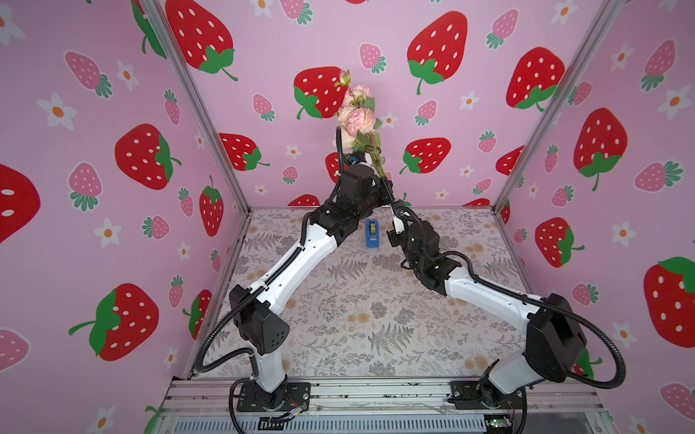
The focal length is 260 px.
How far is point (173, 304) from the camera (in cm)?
78.3
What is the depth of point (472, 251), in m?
1.08
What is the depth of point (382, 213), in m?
1.21
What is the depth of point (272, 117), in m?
0.94
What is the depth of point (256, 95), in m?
0.89
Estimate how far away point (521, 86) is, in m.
0.86
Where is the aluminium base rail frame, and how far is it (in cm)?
(187, 406), 73.8 cm
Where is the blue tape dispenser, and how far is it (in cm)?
(373, 226), 108.5 cm
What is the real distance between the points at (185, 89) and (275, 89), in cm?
27.3
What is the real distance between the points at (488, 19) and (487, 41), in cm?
5.4
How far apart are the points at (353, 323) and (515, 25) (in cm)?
100.8
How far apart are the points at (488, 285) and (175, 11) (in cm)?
104.6
